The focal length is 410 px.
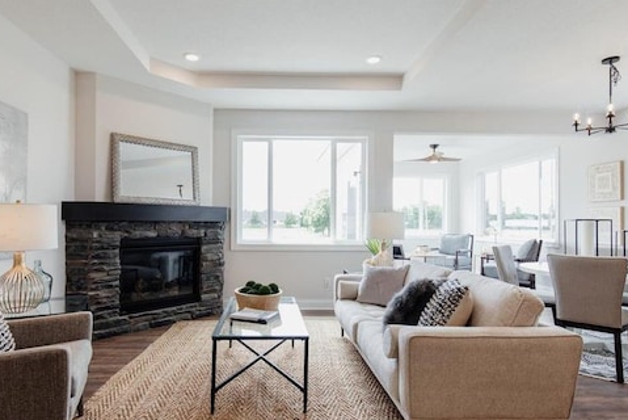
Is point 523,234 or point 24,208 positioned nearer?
point 24,208

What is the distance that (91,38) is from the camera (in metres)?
3.09

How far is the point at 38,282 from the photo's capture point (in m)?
2.47

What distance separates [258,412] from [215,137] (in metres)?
3.59

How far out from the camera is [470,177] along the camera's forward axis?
942 centimetres

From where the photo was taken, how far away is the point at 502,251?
425 centimetres

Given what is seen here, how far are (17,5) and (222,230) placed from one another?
2.91 m

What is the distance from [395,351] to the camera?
204cm

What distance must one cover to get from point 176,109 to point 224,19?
1.72 m

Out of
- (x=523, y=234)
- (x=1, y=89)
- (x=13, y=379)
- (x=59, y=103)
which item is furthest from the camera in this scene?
(x=523, y=234)

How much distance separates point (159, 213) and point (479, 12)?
10.7 ft

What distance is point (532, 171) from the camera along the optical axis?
296 inches

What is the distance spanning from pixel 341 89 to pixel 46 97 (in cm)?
286

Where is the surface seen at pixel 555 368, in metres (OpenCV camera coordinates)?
(1.09, 0.72, 1.96)

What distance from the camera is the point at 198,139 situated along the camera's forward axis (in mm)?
4755

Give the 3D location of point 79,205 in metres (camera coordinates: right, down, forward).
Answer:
(-2.16, -0.04, 3.54)

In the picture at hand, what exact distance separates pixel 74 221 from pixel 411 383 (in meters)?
3.22

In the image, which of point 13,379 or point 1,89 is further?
point 1,89

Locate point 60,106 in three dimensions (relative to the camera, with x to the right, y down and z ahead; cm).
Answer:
(-233, -95, 353)

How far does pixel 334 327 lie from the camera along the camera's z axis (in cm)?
419

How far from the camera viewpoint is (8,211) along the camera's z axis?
86.4 inches

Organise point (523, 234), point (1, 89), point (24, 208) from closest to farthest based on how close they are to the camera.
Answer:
point (24, 208) → point (1, 89) → point (523, 234)
